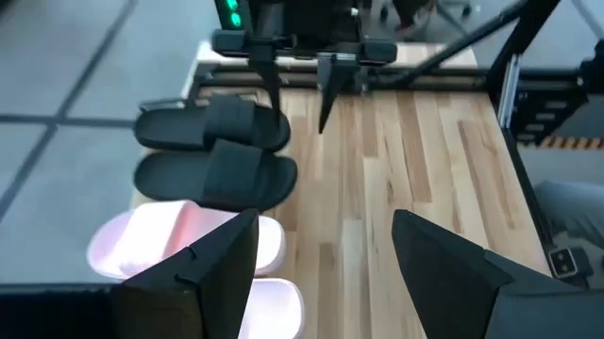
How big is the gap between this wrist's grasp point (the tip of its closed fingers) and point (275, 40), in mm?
247

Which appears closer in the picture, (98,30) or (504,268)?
(504,268)

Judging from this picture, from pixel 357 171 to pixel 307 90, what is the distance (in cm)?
26.8

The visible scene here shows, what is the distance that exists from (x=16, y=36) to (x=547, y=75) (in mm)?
3419

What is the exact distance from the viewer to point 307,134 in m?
0.71

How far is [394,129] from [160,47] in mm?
2198

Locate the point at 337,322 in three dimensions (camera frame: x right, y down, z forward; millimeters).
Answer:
(55, 248, 501)

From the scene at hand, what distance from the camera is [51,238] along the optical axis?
1.51 metres

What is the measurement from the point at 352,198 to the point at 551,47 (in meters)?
2.56

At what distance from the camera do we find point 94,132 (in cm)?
186.7

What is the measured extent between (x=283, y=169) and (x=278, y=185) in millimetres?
26

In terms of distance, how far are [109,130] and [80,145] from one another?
18.1cm

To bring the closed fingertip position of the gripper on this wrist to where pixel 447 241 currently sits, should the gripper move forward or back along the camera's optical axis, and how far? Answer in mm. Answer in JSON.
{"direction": "back", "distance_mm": 31}

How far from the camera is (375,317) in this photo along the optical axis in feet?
1.65

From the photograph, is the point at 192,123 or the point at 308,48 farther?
the point at 192,123

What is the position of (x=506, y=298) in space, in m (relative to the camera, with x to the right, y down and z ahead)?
(0.037, 0.023, 0.055)

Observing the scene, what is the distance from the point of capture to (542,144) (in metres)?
0.88

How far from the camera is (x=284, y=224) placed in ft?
1.95

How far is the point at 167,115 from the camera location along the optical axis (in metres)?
0.50

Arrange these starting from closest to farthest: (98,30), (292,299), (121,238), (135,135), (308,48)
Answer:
(308,48) → (292,299) → (121,238) → (135,135) → (98,30)

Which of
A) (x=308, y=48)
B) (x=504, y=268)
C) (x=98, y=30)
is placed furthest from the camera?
(x=98, y=30)

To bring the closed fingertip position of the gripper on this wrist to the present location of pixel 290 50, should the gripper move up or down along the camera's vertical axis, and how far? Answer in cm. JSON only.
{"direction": "up", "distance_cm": 14.4}

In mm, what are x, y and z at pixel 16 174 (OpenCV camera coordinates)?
(-1633, 15, 1719)

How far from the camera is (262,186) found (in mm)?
432

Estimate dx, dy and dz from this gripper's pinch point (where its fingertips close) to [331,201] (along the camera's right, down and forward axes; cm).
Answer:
(4.6, 3.9, 50.7)

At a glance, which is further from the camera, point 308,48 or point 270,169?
point 270,169

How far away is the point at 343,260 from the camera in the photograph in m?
0.55
